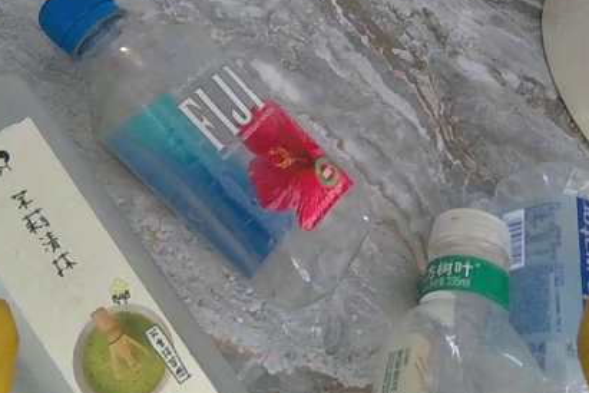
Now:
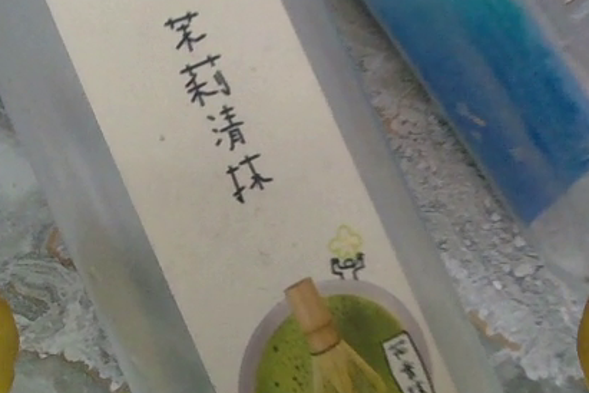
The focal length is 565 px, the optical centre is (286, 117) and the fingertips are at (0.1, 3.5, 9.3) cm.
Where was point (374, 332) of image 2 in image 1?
[140, 327]
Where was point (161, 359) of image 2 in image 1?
[29, 366]
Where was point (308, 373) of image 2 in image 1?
[108, 353]
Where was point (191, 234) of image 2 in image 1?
[38, 297]
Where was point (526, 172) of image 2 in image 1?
[229, 244]
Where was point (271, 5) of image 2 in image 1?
[65, 180]
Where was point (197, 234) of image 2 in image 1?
[41, 296]
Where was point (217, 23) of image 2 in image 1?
[38, 193]
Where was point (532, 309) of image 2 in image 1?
[264, 330]
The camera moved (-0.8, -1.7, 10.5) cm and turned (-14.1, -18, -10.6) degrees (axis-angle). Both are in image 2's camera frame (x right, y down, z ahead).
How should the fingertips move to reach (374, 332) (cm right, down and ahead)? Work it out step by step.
Match in image 1: (140, 327)
Lens distortion: small
With the camera's turn undone = (140, 327) rotated by (14.1, 18, 10.6) degrees = (303, 163)
Parallax in y = 163 - 332 = -169 px
Pixels from centre = 163 - 117 = 46 px
Depth = (focal length × move down - pixels from centre × move ahead) / parallax = (565 × (-1.7) - 46 × 10.5) / (-169) = (-960.5 - 483) / (-169) = -1443.5 / (-169) = 8.5 cm
Right of the camera = (x - centre x) × depth / focal length = (374 - 286) × 8.5 / 565 = 1.3 cm
Down from the camera = (y - centre y) × depth / focal length = (332 - 117) × 8.5 / 565 = 3.2 cm
Offset = (right, down, depth) - fingertips = (1.3, 3.2, 8.5) - (0.1, 3.5, 9.3) = (1.2, -0.3, -0.8) cm
If I closed now, would that point be between the fingertips? yes
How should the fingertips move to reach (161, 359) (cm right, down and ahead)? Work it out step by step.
Match in image 1: (29, 366)
Lens distortion: small
With the camera's turn undone = (29, 366) rotated by (14.1, 18, 10.6) degrees = (208, 171)
Parallax in y = 171 - 359 = -188 px
Pixels from centre = 171 - 117 = 54 px
Depth = (focal length × move down - pixels from centre × move ahead) / parallax = (565 × (-1.7) - 54 × 10.5) / (-188) = (-960.5 - 567) / (-188) = -1527.5 / (-188) = 8.1 cm
Right of the camera = (x - centre x) × depth / focal length = (161 - 286) × 8.1 / 565 = -1.8 cm
Down from the camera = (y - centre y) × depth / focal length = (359 - 117) × 8.1 / 565 = 3.5 cm
Offset = (right, down, depth) - fingertips = (-1.8, 3.5, 8.1) - (0.1, 3.5, 9.3) = (-1.9, 0.0, -1.2) cm
If I closed now, would that point be between the fingertips? yes
